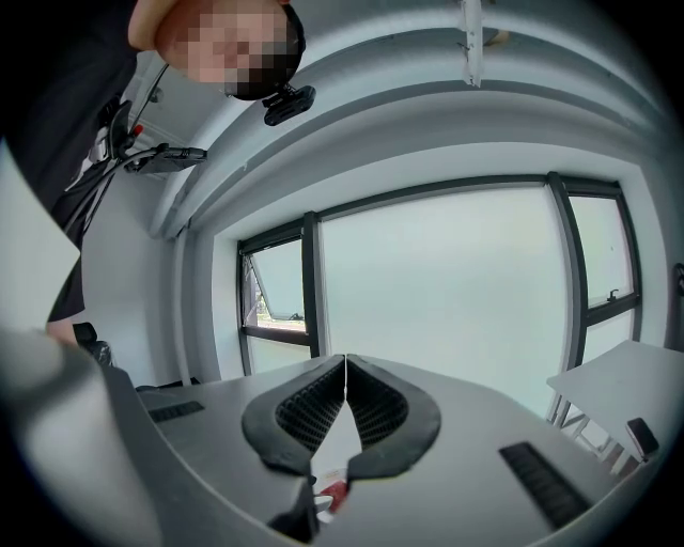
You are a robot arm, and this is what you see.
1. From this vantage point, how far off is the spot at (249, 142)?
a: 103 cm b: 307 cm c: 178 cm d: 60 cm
d
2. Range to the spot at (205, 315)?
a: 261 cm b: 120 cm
b
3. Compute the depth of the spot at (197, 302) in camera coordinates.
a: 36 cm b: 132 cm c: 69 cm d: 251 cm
b
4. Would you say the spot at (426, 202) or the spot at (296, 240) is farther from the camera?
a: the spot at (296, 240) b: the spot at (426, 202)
a
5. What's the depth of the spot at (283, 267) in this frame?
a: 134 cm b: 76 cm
a
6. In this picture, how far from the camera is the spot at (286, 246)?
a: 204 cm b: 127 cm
b
